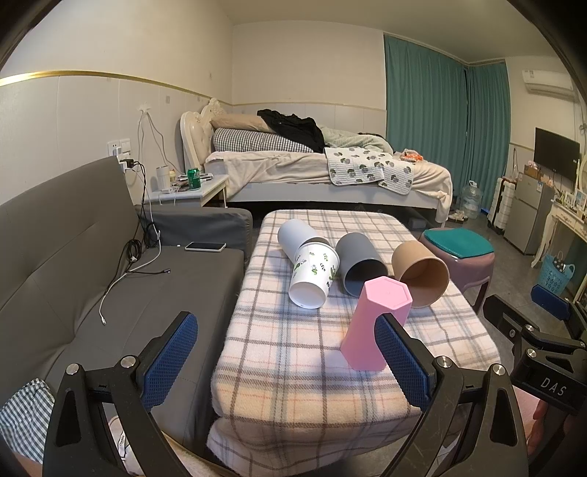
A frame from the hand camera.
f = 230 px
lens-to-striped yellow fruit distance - striped yellow fruit not found
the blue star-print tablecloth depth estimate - not in the image
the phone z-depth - 0.866 m
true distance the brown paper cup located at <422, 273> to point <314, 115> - 2.849 m
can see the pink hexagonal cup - YES
